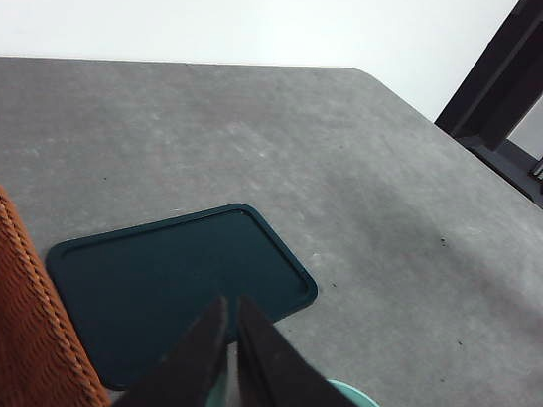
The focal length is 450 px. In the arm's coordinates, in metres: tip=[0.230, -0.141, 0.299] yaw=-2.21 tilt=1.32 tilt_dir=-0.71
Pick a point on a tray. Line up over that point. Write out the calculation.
Tray: pixel (171, 285)
Going straight down, the gripper lands: below the image
Gap right in the image ≈ 0.006 m
Gap up in the image ≈ 0.247 m
Image right, in the arm's axes = (cos(yaw), sin(yaw)) = (cos(-2.21), sin(-2.21)) = (-0.597, -0.803)
Image up, in the arm's axes = (-sin(yaw), cos(yaw)) = (0.803, -0.597)
Move = gap right × image right + gap up × image up = 0.006 × (-0.597, -0.803) + 0.247 × (0.803, -0.597) = (0.195, -0.152) m
New position = tip + move = (0.230, -0.141) + (0.195, -0.152) = (0.425, -0.293) m
Length of the move = √(0.195² + (-0.152)²) = 0.247 m
Lined up before moving (within 0.02 m)? 0.247 ≥ 0.02, so no
